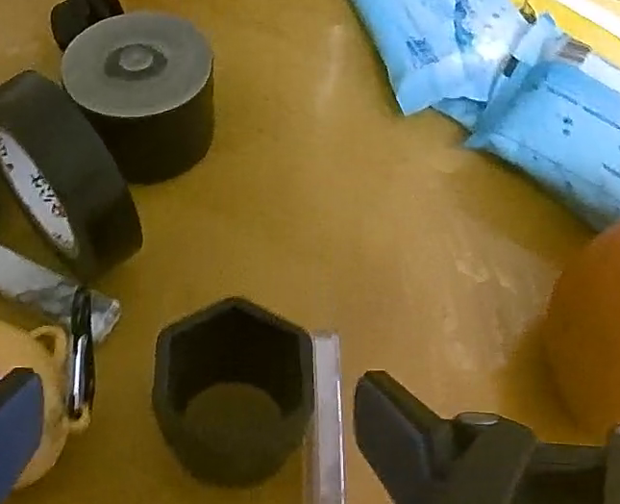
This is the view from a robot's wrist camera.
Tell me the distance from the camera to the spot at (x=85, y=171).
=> The photo places the spot at (x=85, y=171) at a depth of 19.8 centimetres.
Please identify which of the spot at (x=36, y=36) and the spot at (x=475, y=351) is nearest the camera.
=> Between the spot at (x=36, y=36) and the spot at (x=475, y=351), the lens is nearest to the spot at (x=475, y=351).
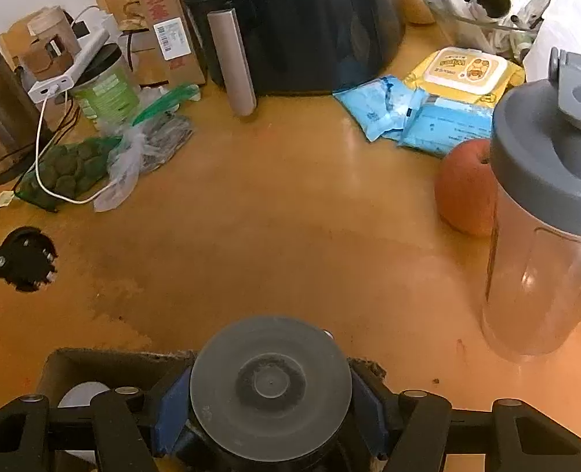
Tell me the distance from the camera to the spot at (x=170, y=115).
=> The photo places the spot at (x=170, y=115) at a depth of 57.4 centimetres.
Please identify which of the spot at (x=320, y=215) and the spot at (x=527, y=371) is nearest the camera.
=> Between the spot at (x=320, y=215) and the spot at (x=527, y=371), the lens is nearest to the spot at (x=527, y=371).
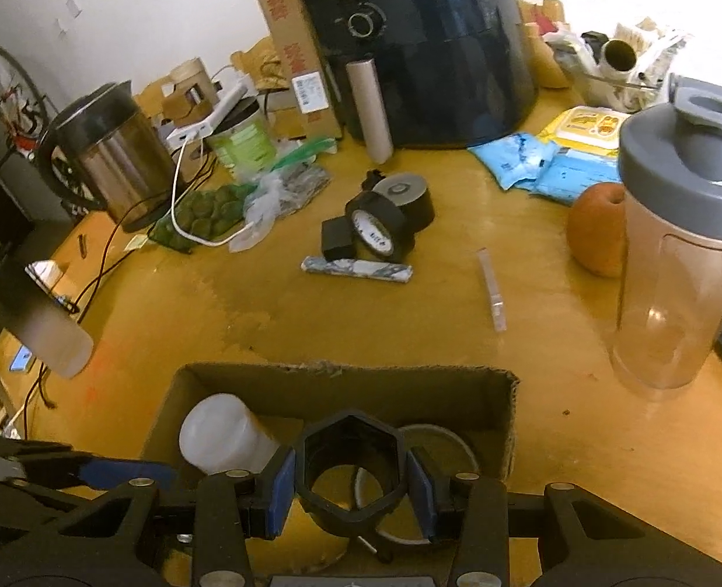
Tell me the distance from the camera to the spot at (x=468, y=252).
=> The photo places the spot at (x=468, y=252) at a depth of 39.9 centimetres.
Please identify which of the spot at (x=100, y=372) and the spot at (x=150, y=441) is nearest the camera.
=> Between the spot at (x=100, y=372) and the spot at (x=150, y=441), the lens is nearest to the spot at (x=150, y=441).
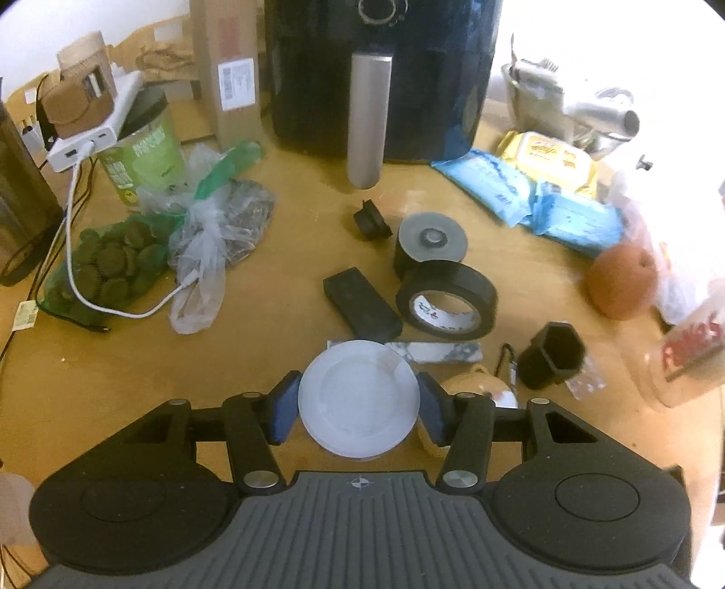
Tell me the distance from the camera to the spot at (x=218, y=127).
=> The photo places the spot at (x=218, y=127) at a depth of 32.9 centimetres.
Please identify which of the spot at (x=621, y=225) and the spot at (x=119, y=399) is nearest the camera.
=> Between the spot at (x=621, y=225) and the spot at (x=119, y=399), the lens is nearest to the spot at (x=119, y=399).
